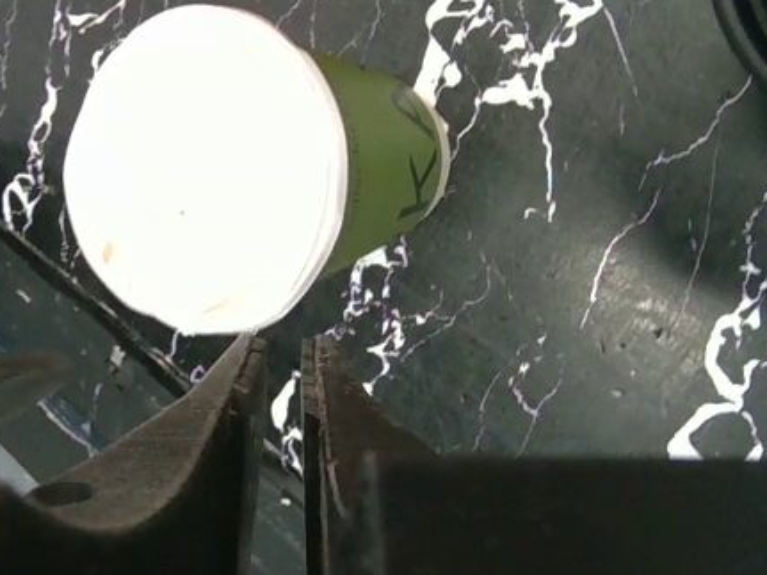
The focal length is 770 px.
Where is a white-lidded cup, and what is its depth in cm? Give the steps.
Pixel: (257, 153)
Endpoints: (181, 329), (305, 51)
Size in pixels = sqrt((305 - 181)^2 + (329 - 51)^2) = 304 px
Real size: about 7.9 cm
Distance = focal length * real size / size in pixels = 770 * 7.9 / 304 = 20.0 cm
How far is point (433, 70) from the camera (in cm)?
28.9
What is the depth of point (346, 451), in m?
0.087
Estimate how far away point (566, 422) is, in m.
0.282
